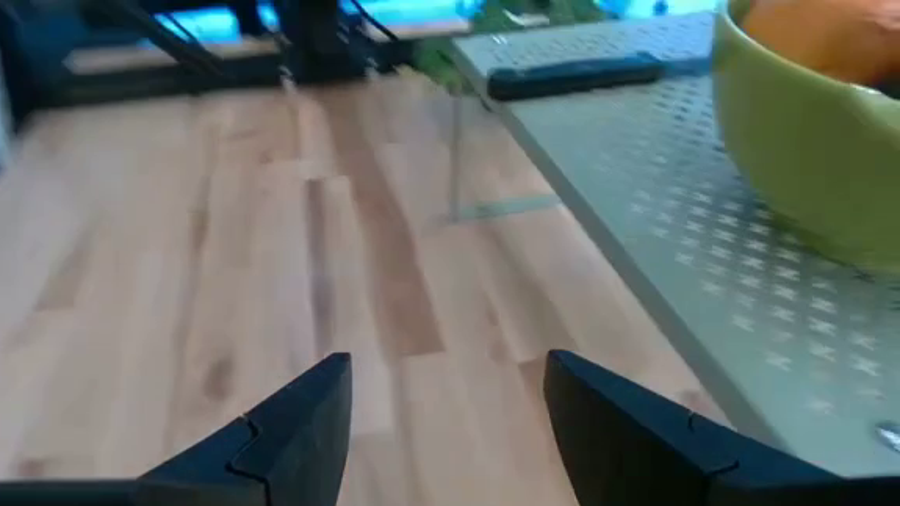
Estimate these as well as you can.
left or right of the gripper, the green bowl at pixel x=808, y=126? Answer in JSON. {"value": "right"}
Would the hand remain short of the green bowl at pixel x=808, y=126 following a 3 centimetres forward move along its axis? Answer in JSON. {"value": true}
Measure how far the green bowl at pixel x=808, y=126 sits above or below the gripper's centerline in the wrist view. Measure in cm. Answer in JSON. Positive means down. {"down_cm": -4.7}
